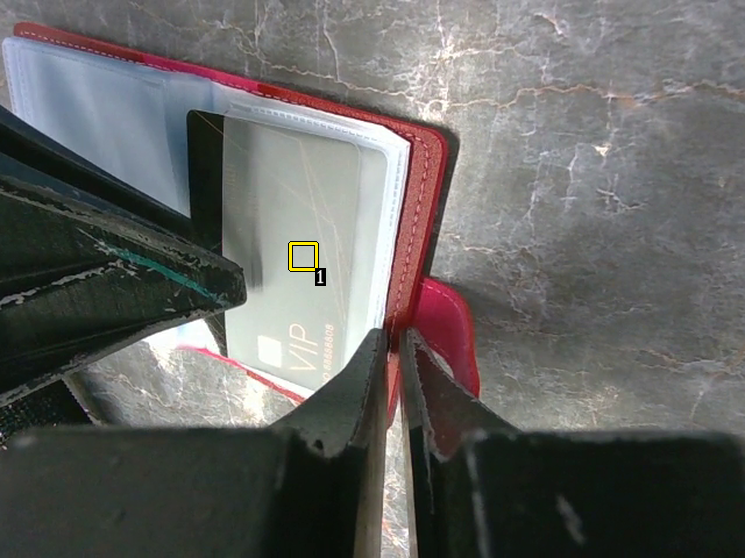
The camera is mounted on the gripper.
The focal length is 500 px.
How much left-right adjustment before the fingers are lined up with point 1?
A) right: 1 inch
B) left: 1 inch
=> B)
